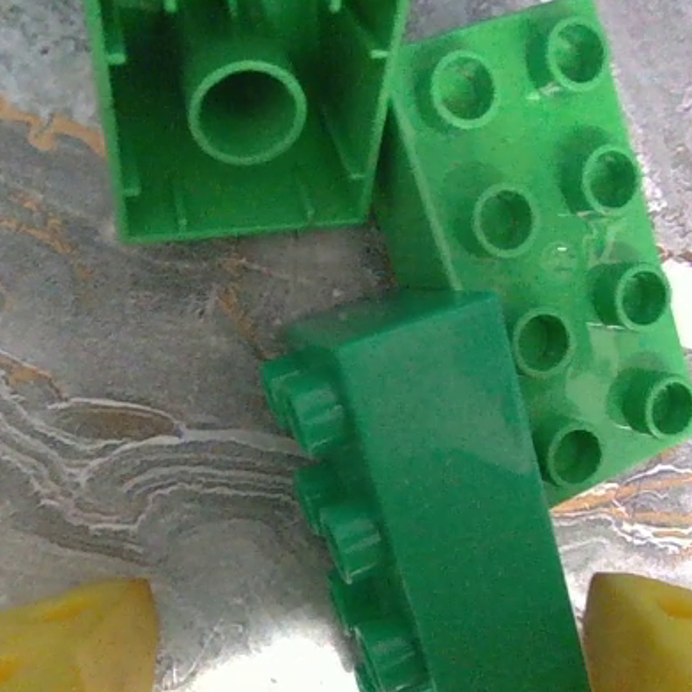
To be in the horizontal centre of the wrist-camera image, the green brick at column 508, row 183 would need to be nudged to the left.
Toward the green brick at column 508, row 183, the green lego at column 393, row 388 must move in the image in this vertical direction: up.
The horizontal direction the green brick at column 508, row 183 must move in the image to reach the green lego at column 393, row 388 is left.
